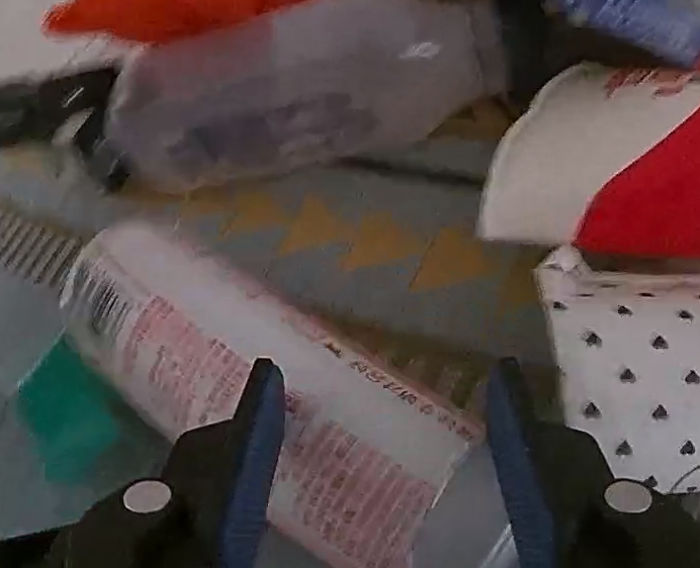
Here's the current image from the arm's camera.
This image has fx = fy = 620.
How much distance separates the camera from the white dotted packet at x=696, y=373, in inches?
4.6
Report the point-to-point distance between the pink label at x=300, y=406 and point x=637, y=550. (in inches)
3.1
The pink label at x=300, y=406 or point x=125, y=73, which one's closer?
pink label at x=300, y=406
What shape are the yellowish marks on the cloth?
They are triangles.
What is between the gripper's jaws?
a clear container with a printed label
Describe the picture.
A gripper with blue-lined jaws reaches toward a labelled clear container lying among assorted items on a grey patterned cloth.
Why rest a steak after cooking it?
to keep its juices in
